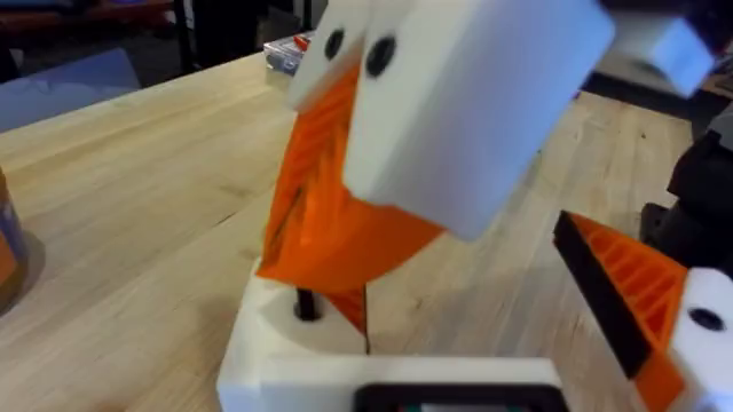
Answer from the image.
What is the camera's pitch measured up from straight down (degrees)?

around 53 deg

